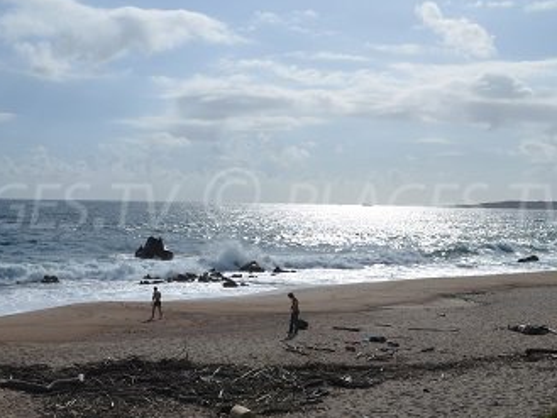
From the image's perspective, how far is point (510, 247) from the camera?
75.0 metres

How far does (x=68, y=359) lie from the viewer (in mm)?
19264

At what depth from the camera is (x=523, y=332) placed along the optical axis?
931 inches

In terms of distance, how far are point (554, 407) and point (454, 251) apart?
58.3 metres

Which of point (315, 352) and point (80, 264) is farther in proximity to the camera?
point (80, 264)

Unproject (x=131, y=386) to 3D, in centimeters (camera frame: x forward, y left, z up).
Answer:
(1629, 298, -360)

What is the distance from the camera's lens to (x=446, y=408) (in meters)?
13.6

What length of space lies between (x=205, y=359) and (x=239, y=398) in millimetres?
3845

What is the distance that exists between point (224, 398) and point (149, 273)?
106 ft

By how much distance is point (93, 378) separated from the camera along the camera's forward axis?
16.9 metres

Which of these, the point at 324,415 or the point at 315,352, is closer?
the point at 324,415

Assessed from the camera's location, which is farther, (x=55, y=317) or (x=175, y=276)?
(x=175, y=276)

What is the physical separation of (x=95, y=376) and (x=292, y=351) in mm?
5374

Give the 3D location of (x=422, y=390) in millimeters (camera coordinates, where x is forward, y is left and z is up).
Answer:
(15469, -2764, -3484)

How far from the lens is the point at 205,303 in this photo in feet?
109

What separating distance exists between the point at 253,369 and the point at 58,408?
14.6 feet

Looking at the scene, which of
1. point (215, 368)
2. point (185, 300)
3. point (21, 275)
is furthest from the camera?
point (21, 275)

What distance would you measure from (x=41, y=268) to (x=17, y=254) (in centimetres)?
1395

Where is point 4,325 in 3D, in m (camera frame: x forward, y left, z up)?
(26.20, 8.89, -3.79)

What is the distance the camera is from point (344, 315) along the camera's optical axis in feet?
94.3

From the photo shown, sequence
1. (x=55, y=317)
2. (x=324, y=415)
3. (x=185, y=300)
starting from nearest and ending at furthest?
(x=324, y=415)
(x=55, y=317)
(x=185, y=300)

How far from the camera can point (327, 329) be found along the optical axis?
24713mm

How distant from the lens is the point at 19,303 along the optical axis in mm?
33202
